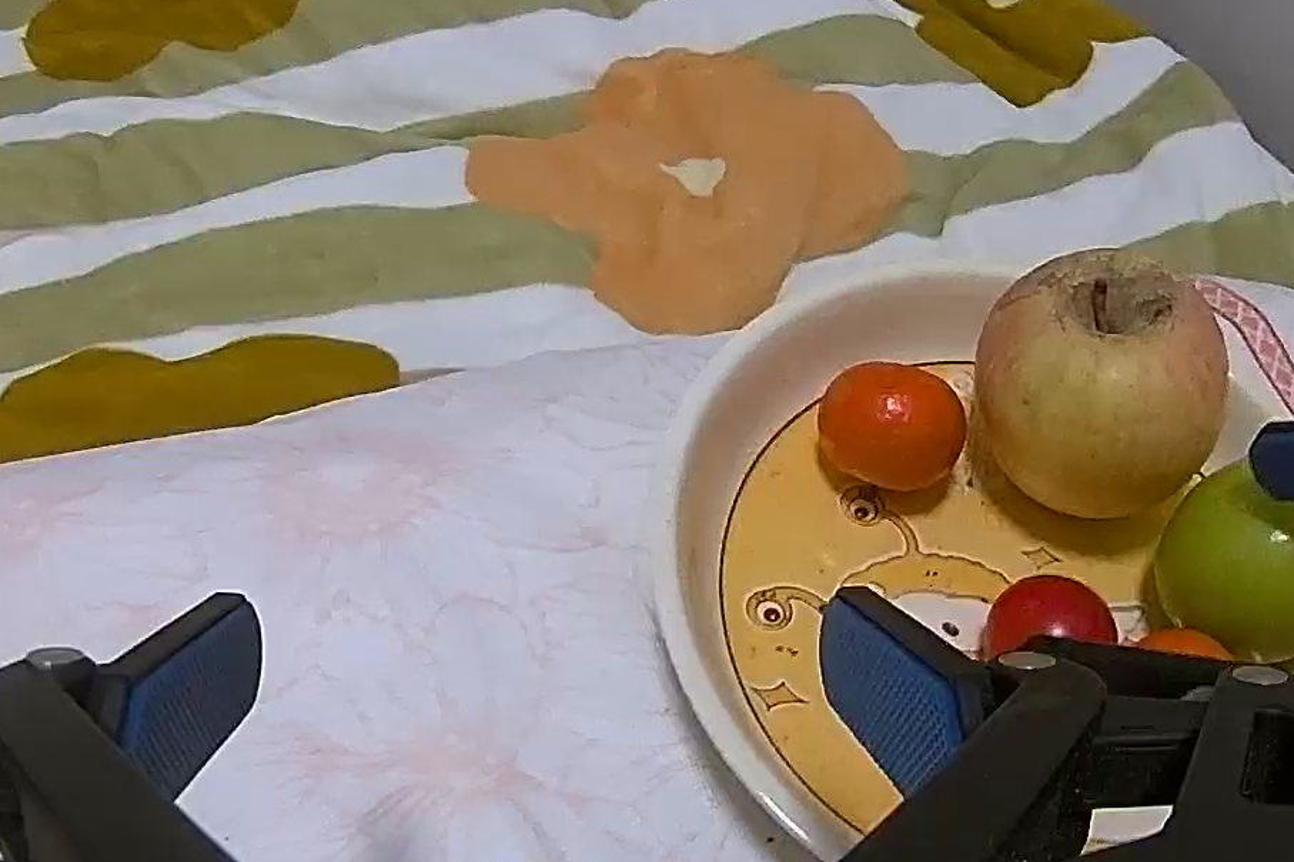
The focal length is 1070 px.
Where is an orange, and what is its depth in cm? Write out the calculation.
Location: (888, 423)
Endpoints: (869, 482), (914, 365)
Apparent size = sqrt((914 - 869)**2 + (482 - 365)**2) = 125 px
Real size ~ 3.2 cm
Depth = focal length * real size / apparent size = 1070 * 3.2 / 125 = 27.4 cm
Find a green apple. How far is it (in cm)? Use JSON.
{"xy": [1260, 571], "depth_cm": 20.7}
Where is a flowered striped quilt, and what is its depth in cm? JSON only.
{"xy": [221, 139], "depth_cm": 68.1}
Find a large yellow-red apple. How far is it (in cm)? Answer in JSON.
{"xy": [1102, 358], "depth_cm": 23.2}
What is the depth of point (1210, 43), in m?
0.885
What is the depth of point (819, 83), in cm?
69.9
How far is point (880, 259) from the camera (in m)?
0.622
